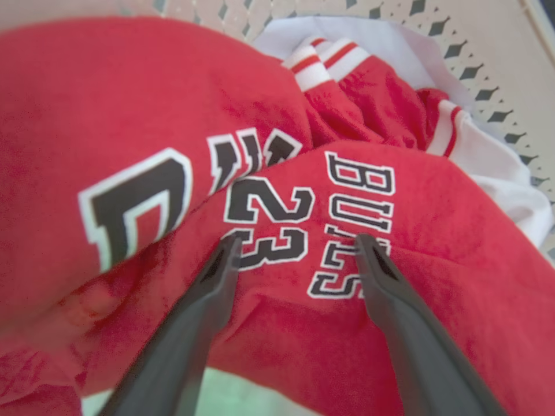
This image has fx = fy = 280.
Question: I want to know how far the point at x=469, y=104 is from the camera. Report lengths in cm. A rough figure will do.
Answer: 13 centimetres

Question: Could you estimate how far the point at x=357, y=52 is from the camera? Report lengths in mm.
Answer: 133 millimetres

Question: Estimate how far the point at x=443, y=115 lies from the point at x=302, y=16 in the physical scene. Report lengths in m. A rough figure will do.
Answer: 0.08 metres

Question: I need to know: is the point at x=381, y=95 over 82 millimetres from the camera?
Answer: yes

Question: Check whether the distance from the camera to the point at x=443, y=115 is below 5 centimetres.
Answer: no

